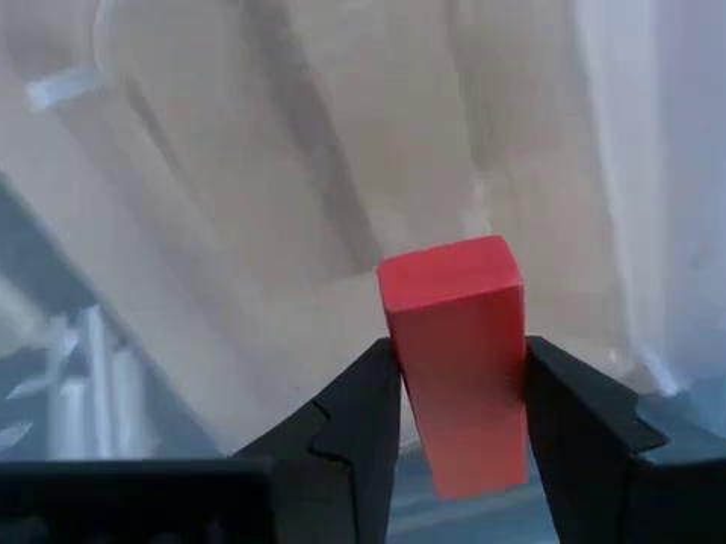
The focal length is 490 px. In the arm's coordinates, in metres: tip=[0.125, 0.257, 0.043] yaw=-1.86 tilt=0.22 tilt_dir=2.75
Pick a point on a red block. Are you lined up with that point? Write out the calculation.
Red block: at (452, 363)
Where the gripper would land: (464, 357)
Error right in the image ≈ -0.004 m
Error up in the image ≈ 0.009 m
Image right, in the arm's axes = (cos(yaw), sin(yaw)) = (cos(-1.86), sin(-1.86)) = (-0.285, -0.958)
Image up, in the arm's axes = (-sin(yaw), cos(yaw)) = (0.958, -0.285)
Move = error right * image right + error up * image up = -0.004 * (-0.285, -0.958) + 0.009 * (0.958, -0.285) = (0.010, 0.001) m
Target = tip + move = (0.125, 0.257) + (0.010, 0.001) = (0.135, 0.258) m
Length of the move = sqrt(0.010^2 + 0.001^2) = 0.010 m
Lined up (within 0.02 m)? 0.010 < 0.02, so yes
